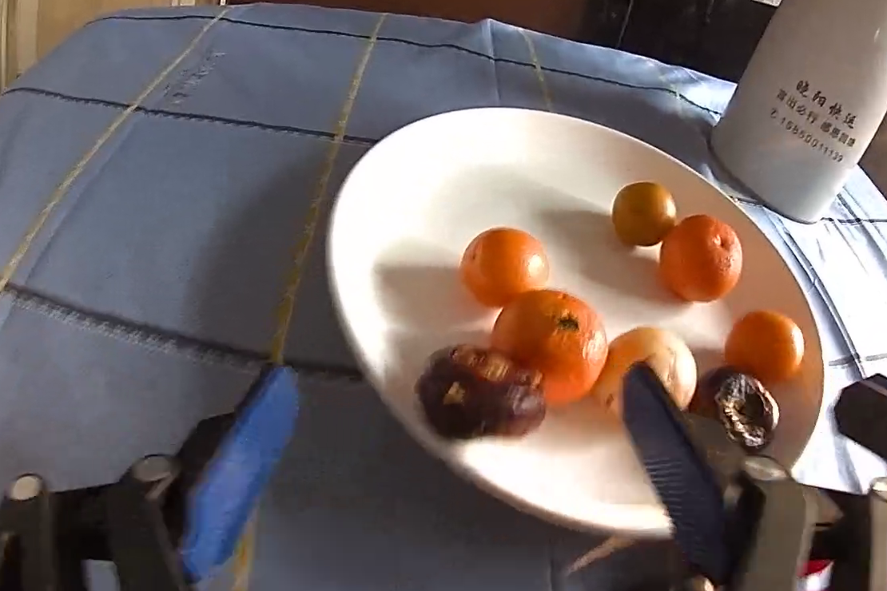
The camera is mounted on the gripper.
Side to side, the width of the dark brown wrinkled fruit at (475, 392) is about 3.9 centimeters.
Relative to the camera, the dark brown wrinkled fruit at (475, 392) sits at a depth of 14.3 centimeters.
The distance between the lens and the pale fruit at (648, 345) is 18.0 centimeters.
